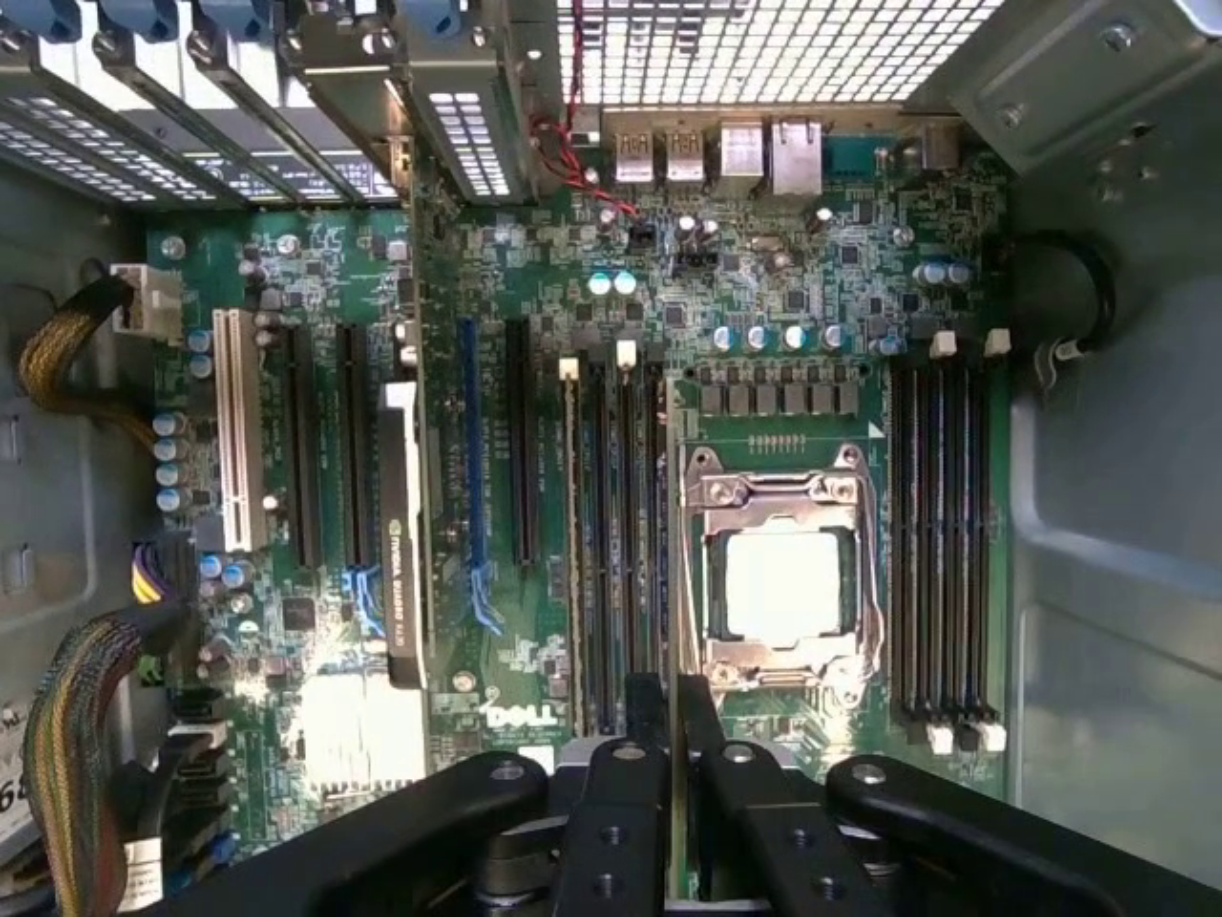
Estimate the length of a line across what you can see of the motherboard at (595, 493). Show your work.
Real size ≈ 32.0 cm
Opposite edges: (164, 514), (1007, 473)
Size in pixels = √((1007 - 164)² + (514 - 473)²) = 844 px
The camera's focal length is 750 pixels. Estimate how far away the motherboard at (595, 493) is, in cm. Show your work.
Distance from the camera = focal length × real size / size in pixels = 750 × 32.0 / 844 = 28.4 cm
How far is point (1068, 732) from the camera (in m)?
0.261
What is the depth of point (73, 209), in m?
0.245
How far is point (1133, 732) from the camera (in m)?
0.229
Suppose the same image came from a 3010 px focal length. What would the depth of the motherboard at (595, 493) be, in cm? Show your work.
Distance from the camera = focal length × real size / size in pixels = 3010 × 32.0 / 844 = 114.1 cm
